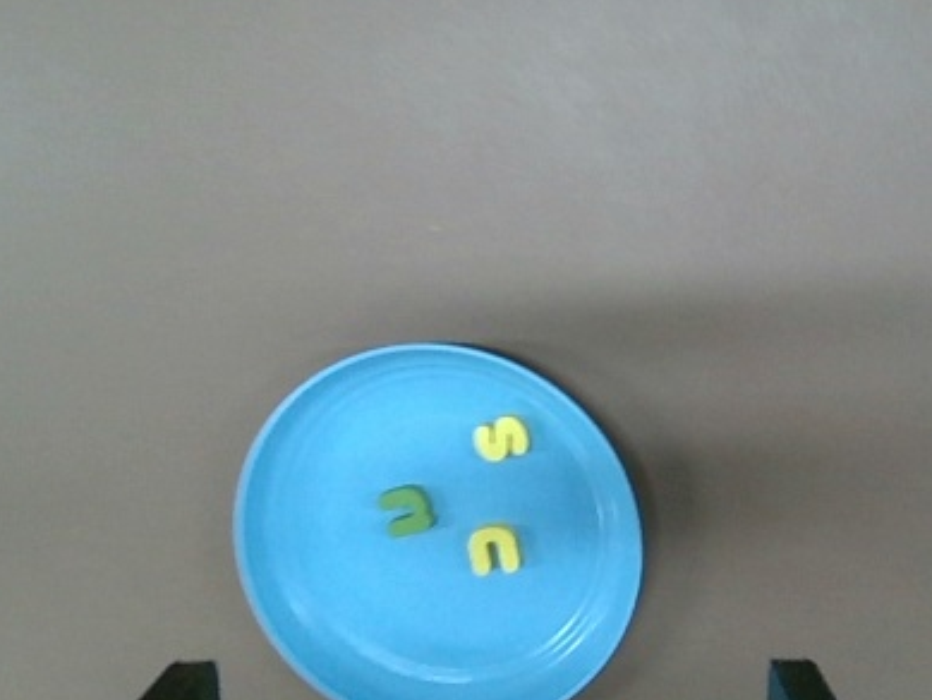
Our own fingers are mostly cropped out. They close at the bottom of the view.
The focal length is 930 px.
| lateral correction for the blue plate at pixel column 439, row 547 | Left. |
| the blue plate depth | 46.0 centimeters. |
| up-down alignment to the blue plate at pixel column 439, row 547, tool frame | Down 7.2 centimeters. |
